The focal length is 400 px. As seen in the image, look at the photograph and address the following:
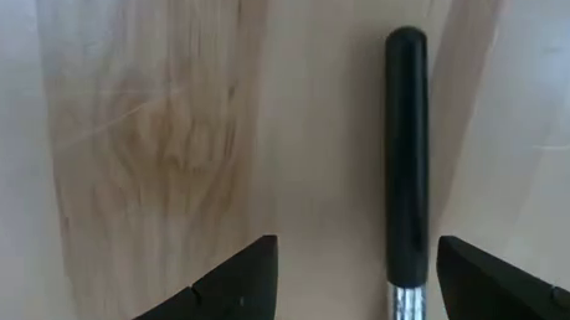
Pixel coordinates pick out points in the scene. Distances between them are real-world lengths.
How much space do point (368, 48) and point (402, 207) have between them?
4.4 centimetres

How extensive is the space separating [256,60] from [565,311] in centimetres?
8.1

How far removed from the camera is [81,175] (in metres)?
0.103

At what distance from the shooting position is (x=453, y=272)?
0.091 meters

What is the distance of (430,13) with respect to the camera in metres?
0.100

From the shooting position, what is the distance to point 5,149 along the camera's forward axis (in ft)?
0.323

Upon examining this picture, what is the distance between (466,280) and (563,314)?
1.00 inches

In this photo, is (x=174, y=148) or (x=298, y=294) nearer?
(x=174, y=148)

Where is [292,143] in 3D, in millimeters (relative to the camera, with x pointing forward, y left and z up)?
(107, -2, 4)

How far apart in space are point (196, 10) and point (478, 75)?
74mm

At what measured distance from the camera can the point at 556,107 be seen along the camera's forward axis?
4.48 inches

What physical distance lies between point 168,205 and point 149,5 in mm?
48

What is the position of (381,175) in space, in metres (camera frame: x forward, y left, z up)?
(0.114, -0.028, -0.005)

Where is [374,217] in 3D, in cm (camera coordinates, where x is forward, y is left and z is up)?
(11.9, -2.7, -1.7)

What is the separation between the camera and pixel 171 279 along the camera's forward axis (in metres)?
0.117

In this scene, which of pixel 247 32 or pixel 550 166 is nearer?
pixel 247 32

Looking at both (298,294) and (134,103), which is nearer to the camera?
(134,103)

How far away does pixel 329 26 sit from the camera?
9.8 cm

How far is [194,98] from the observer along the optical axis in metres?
0.100

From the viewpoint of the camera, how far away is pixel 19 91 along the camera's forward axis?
0.094m

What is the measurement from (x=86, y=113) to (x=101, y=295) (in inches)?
2.06
